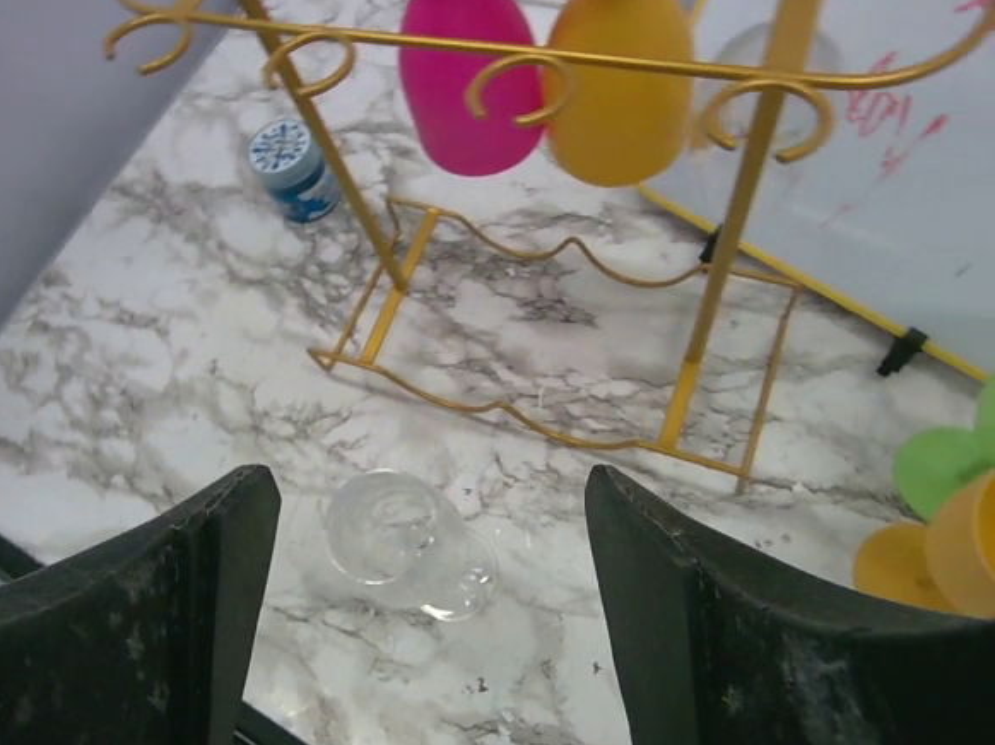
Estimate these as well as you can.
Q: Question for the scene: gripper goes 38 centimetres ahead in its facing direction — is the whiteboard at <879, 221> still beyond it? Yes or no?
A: No.
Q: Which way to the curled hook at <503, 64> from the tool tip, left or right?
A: Right.
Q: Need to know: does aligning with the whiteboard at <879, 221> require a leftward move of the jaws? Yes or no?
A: No.
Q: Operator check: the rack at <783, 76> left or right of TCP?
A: Right.
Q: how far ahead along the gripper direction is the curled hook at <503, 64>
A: Approx. 15.3 centimetres.
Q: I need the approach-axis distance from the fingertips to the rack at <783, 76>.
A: Approx. 11.6 centimetres.
